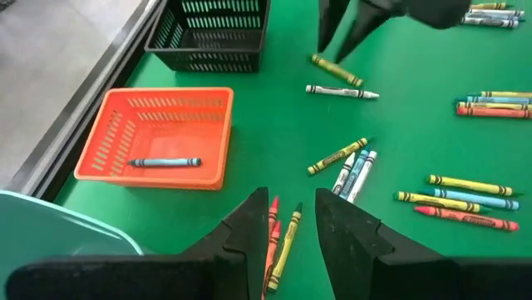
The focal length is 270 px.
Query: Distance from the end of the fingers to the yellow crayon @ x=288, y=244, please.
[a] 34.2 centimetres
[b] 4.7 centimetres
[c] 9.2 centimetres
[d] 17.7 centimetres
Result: d
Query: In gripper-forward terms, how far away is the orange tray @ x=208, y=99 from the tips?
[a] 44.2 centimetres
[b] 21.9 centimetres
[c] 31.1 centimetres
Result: b
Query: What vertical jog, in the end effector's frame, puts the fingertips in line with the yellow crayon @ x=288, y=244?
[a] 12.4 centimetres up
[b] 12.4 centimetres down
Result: b
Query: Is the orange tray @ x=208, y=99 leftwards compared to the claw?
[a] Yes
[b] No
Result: a
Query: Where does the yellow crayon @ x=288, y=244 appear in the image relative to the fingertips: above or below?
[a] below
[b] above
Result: a
